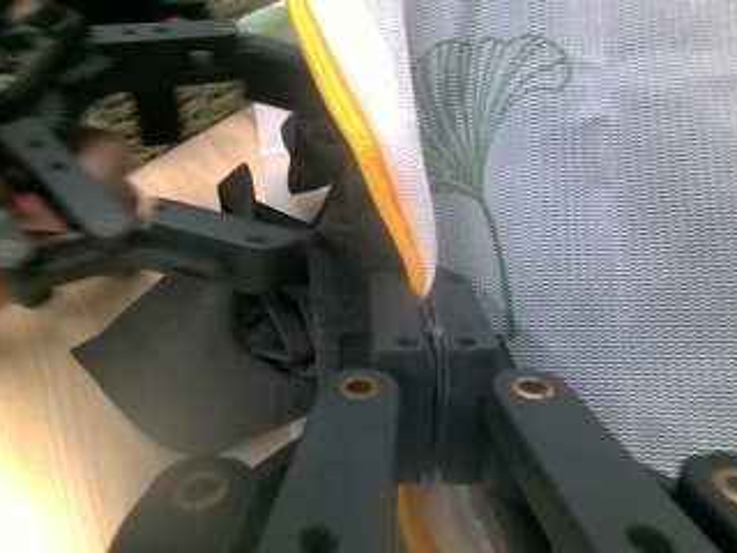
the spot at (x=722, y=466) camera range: 58 mm
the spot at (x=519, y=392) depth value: 70 mm
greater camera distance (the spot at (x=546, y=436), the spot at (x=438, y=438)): the spot at (x=438, y=438)
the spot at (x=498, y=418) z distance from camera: 69 mm
